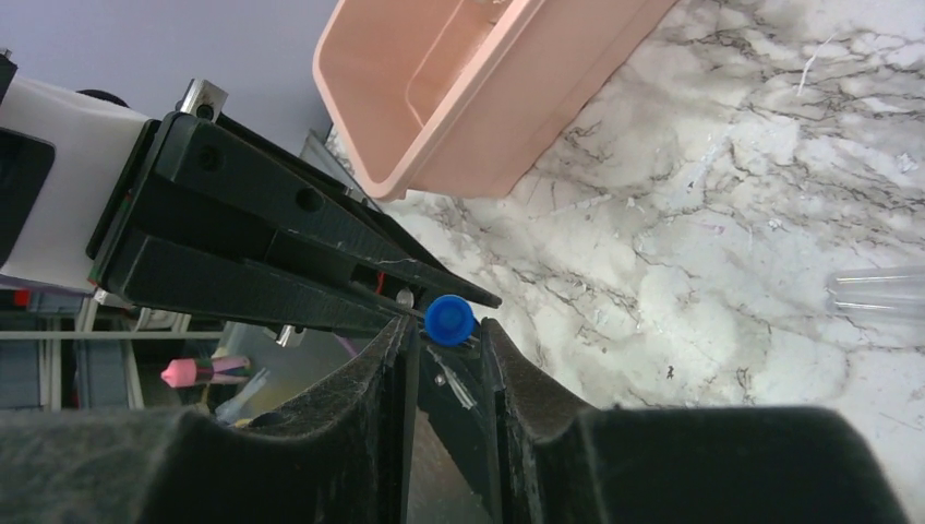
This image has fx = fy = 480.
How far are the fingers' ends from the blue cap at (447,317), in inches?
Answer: 1.0 in
